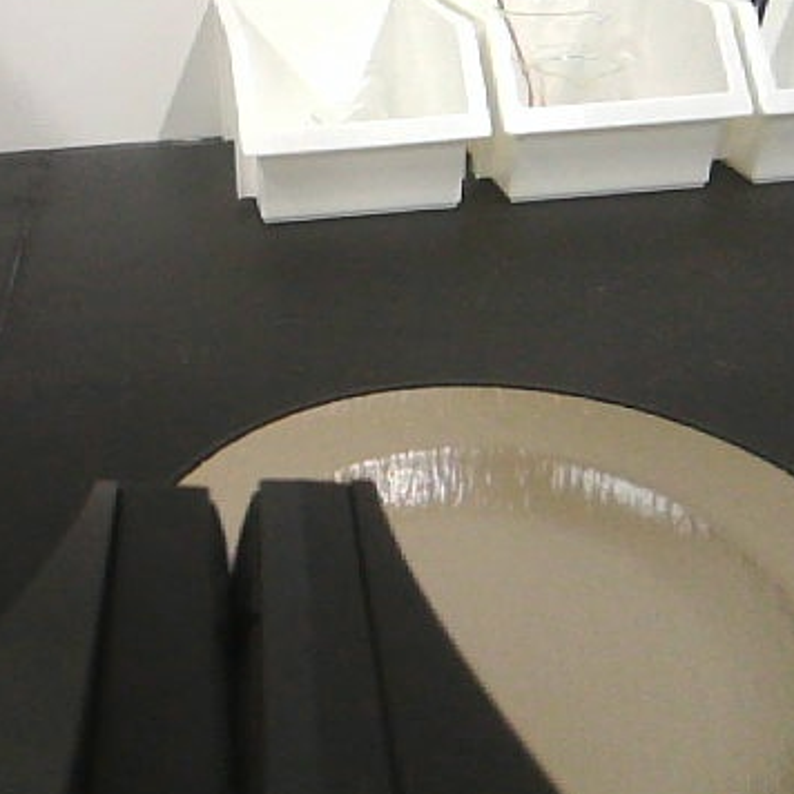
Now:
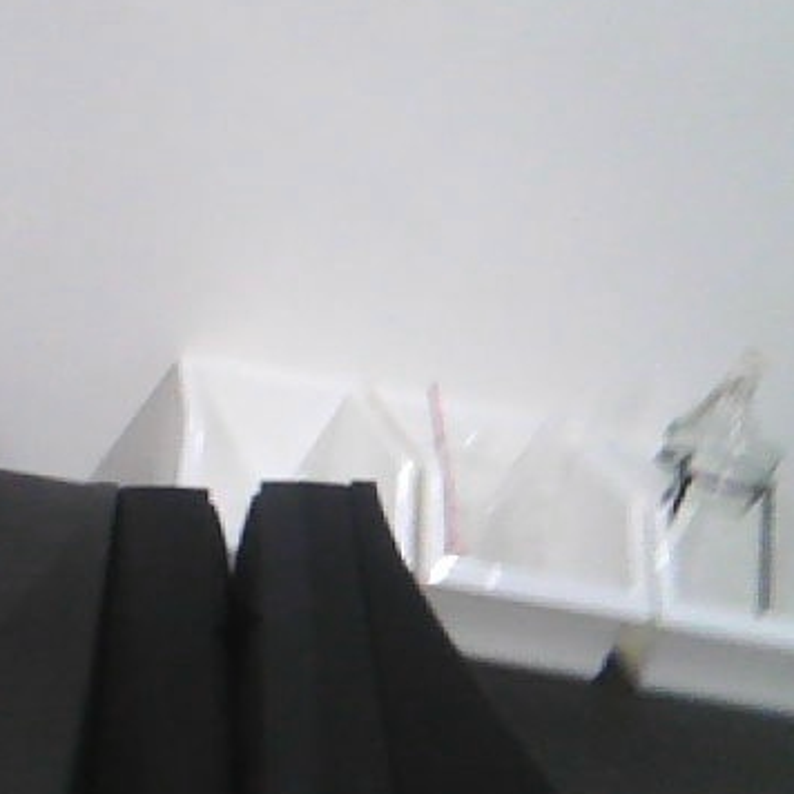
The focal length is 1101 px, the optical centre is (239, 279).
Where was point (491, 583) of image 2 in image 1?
[578, 124]
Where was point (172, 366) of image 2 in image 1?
[209, 7]
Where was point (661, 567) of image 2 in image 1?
[758, 63]
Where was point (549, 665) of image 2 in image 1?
[652, 189]
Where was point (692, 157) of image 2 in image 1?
out of view
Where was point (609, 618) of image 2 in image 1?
[711, 123]
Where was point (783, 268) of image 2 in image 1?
out of view
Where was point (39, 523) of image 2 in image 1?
[119, 185]
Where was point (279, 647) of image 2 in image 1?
on the gripper
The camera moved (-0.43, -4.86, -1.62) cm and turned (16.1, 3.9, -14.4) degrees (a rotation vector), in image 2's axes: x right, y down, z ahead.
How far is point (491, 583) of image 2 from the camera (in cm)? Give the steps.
Match in image 1: (578, 124)
Lens distortion: small
Corrected for the turn = (578, 124) rotated by (-16.1, -3.9, 14.4) degrees = (490, 512)
Shift in y = 512 - 583 = -71 px
Pixels from centre = 512 - 279 = 233 px
Depth = (focal length * move down - pixels from centre * move ahead) / shift = (1101 * (-4.86) - 233 * (-1.62)) / (-71) = (-5350.86 - (-377.46)) / (-71) = -4973.4 / (-71) = 70.0 cm
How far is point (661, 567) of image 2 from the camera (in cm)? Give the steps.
Match in image 1: (758, 63)
Lens distortion: small
Corrected for the turn = (758, 63) rotated by (-16.1, -3.9, 14.4) degrees = (668, 497)
Shift in y = 497 - 567 = -70 px
Pixels from centre = 497 - 279 = 218 px
Depth = (focal length * move down - pixels from centre * move ahead) / shift = (1101 * (-4.86) - 218 * (-1.62)) / (-70) = (-5350.86 - (-353.16)) / (-70) = -4997.7 / (-70) = 71.4 cm
